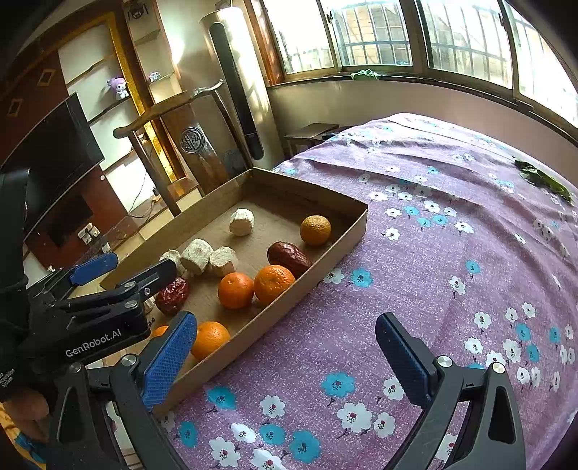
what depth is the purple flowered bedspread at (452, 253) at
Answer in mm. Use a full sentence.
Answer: The z-distance from the camera to the purple flowered bedspread at (452, 253) is 191mm.
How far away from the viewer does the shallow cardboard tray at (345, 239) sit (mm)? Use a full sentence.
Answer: In camera coordinates, the shallow cardboard tray at (345, 239) has a depth of 198mm.
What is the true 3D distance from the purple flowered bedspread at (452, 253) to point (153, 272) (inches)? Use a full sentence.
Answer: The direct distance between the purple flowered bedspread at (452, 253) and point (153, 272) works out to 10.8in.
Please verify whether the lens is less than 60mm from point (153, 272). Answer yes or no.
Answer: no
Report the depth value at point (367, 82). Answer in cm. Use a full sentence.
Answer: Relative to the camera, point (367, 82) sits at a depth of 104.9cm.
